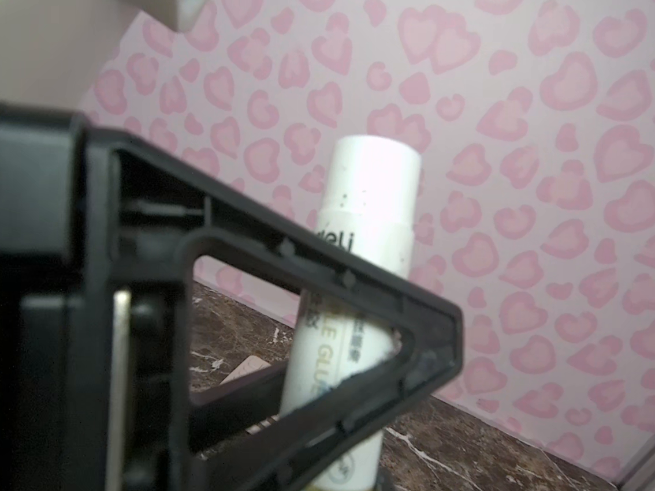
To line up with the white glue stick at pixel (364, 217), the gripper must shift right.
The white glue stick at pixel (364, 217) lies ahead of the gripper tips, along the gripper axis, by 0.019 m.
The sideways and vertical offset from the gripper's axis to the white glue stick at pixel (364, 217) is 0.013 m to the right and 0.052 m up.
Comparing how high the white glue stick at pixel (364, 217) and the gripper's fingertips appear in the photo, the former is higher.
